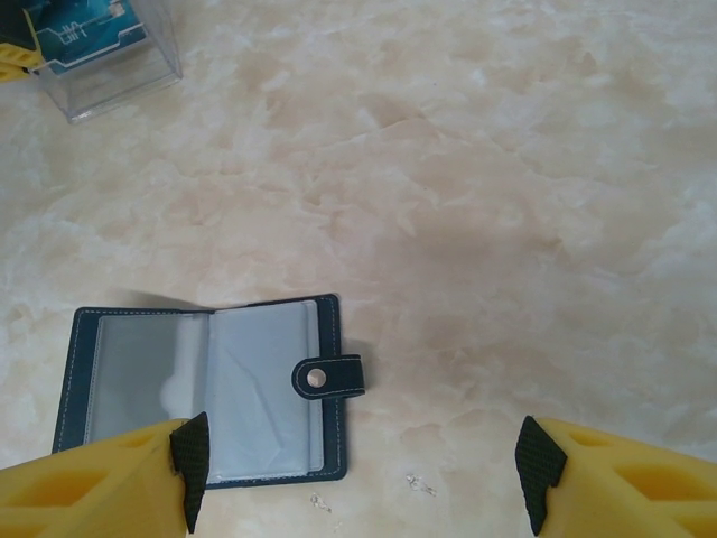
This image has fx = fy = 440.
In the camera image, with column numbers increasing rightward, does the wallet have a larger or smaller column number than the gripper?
smaller
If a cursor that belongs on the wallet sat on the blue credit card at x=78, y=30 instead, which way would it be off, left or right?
left
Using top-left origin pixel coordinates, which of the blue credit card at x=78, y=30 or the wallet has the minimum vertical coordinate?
the blue credit card
